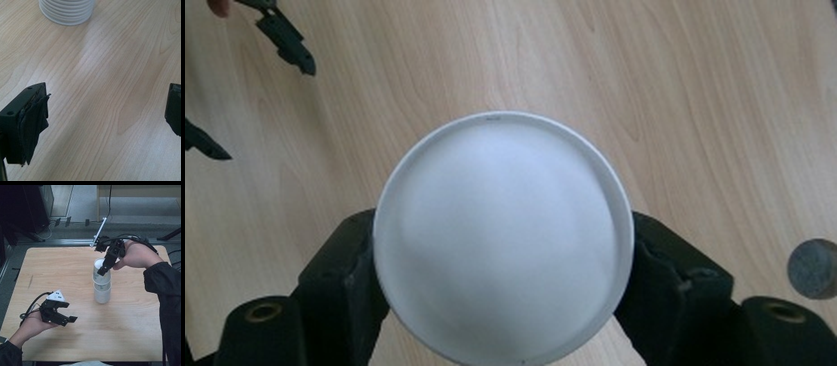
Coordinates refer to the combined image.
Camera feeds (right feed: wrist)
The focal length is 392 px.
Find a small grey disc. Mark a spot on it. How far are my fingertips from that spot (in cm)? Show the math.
Where the fingertips would meet: pixel (494, 238), depth ~ 11.2 cm
Small grey disc: pixel (816, 267), depth ~ 31.7 cm
Forward = object depth - fingertip depth = 31.7 - 11.2 = 20.5 cm
Right of the fingertips ~ 27.9 cm
Down from the fingertips ~ 3.7 cm
Total distance = sqrt(forward**2 + right**2 + down**2) = sqrt(20.5**2 + 27.9**2 + 3.7**2) = 34.8 cm
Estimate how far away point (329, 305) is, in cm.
6.9
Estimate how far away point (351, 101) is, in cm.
32.9
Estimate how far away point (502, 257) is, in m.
0.084
